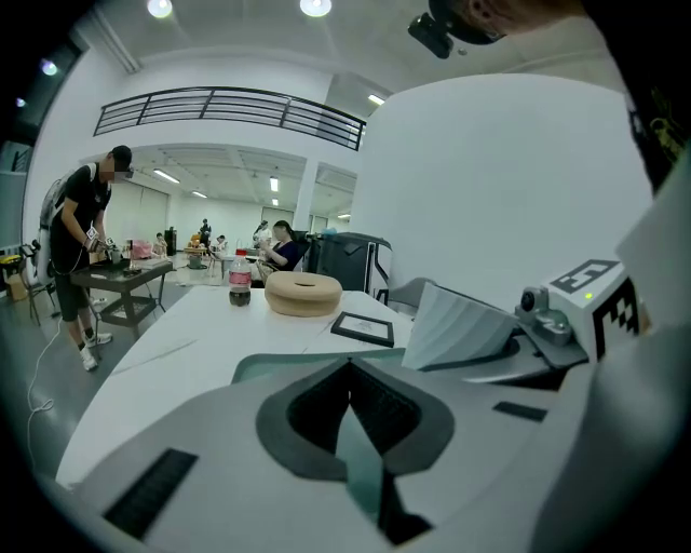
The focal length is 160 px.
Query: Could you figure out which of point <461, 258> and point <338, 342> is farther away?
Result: point <461, 258>
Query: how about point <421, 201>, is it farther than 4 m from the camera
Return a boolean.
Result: False
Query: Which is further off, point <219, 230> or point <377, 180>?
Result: point <219, 230>
